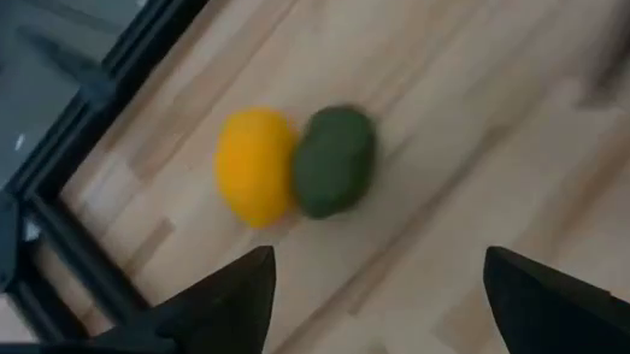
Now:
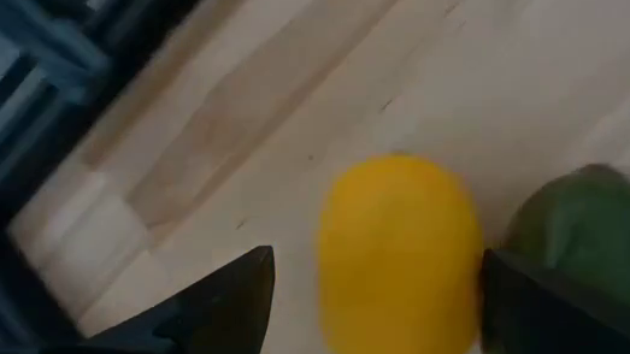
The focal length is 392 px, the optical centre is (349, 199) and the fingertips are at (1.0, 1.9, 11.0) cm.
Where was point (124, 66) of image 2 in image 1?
[128, 89]
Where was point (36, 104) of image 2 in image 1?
[77, 116]
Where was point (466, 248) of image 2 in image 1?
[280, 146]
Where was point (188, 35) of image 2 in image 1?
[165, 67]
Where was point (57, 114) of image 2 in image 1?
[89, 119]
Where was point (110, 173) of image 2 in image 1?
[119, 152]
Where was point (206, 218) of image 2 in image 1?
[172, 168]
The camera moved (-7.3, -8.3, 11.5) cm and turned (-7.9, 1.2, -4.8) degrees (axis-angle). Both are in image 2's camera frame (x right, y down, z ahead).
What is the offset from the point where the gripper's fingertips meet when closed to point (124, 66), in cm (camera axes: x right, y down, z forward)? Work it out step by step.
Match in image 1: (128, 89)
Lens distortion: small
Corrected for the turn = (128, 89) rotated by (7.9, -1.2, 4.8) degrees = (118, 6)
Parallax in y = 6 - 66 = -60 px
Pixels from centre = 6 - 199 = -193 px
Depth = (focal length * move down - pixels from centre * move ahead) / parallax = (392 * (-8.3) - (-193) * 11.5) / (-60) = (-3253.6 - (-2219.5)) / (-60) = -1034.1 / (-60) = 17.2 cm
Right of the camera = (x - centre x) * depth / focal length = (124 - 349) * 17.2 / 392 = -9.9 cm
Down from the camera = (y - centre y) * depth / focal length = (66 - 199) * 17.2 / 392 = -5.8 cm
From the fingertips = (right, down, depth) - fingertips = (-9.9, -5.8, 17.2) - (1.0, 1.9, 11.0) = (-10.9, -7.7, 6.2) cm
Would closing now pinch that exact spot? no
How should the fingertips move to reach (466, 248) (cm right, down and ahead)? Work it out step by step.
Match in image 1: (280, 146)
Lens distortion: small
Corrected for the turn = (280, 146) rotated by (7.9, -1.2, 4.8) degrees = (276, 83)
Parallax in x = 276 - 466 = -190 px
Pixels from centre = 276 - 349 = -73 px
Depth = (focal length * move right - pixels from centre * move ahead) / parallax = (392 * (-7.3) - (-73) * 11.5) / (-190) = (-2861.6 - (-839.5)) / (-190) = -2022.1 / (-190) = 10.6 cm
Right of the camera = (x - centre x) * depth / focal length = (466 - 349) * 10.6 / 392 = 3.2 cm
Down from the camera = (y - centre y) * depth / focal length = (248 - 199) * 10.6 / 392 = 1.3 cm
From the fingertips = (right, down, depth) - fingertips = (3.2, 1.3, 10.6) - (1.0, 1.9, 11.0) = (2.2, -0.6, -0.4) cm
Would closing now pinch that exact spot? maybe
